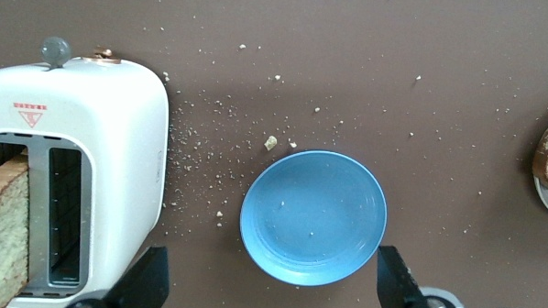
(1) With the least rotation, the arm should get the toaster off the edge of the image. Should the camera yaw right or left?
Solution: right
(2) Would cropping away the right half of the photo leave the toaster in it?
Solution: yes
